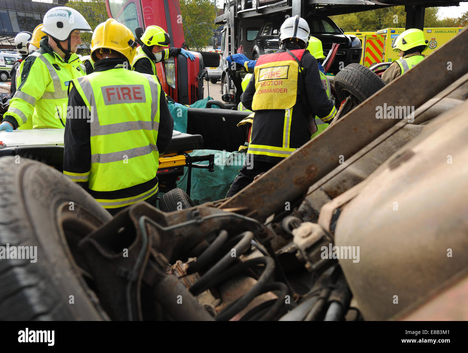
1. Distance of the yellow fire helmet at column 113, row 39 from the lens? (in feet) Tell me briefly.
Its depth is about 10.7 feet.
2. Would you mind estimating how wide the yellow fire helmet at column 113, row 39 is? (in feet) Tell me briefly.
Close to 0.8 feet.
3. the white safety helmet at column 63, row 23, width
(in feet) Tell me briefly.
0.8 feet
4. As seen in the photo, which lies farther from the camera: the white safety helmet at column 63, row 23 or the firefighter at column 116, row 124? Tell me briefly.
I think the white safety helmet.
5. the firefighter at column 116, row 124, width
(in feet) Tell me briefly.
Around 1.9 feet, I'd say.
